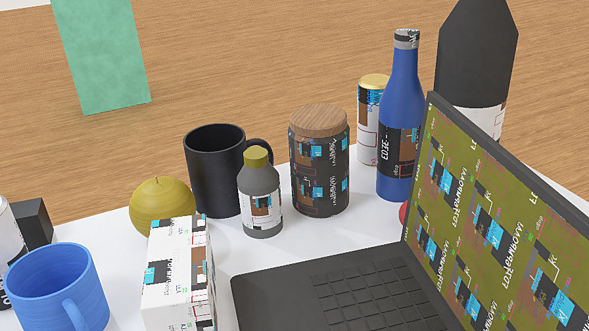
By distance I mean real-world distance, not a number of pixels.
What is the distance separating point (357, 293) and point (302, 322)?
0.071 metres

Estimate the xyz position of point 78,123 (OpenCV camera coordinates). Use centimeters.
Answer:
(-100.7, -19.5, 242.0)

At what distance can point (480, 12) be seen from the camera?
56.6 centimetres

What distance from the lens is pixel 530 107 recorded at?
2329 mm

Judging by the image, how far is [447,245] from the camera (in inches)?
20.58

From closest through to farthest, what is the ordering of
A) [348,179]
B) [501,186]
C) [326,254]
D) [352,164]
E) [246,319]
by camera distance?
1. [501,186]
2. [246,319]
3. [326,254]
4. [348,179]
5. [352,164]

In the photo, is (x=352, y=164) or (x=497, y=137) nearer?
(x=497, y=137)

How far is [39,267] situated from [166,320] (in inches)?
6.95

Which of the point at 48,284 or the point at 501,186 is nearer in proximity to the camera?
the point at 501,186

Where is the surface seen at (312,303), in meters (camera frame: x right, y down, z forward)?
(0.019, 0.147, 0.554)

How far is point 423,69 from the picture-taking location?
9.073ft

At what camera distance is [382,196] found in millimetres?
726

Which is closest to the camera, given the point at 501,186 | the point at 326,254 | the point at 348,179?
the point at 501,186

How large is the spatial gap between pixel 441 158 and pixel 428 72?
2333mm

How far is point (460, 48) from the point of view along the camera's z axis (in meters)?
0.580

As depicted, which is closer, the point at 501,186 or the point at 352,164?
the point at 501,186

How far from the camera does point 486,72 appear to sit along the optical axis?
584 mm

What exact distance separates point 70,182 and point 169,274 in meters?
1.659

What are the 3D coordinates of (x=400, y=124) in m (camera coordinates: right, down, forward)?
(0.133, -0.052, 0.655)

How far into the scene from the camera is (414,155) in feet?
2.238

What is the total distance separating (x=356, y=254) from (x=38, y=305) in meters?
0.340

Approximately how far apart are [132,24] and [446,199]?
2.172 m

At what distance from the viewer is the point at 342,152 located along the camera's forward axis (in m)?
0.650
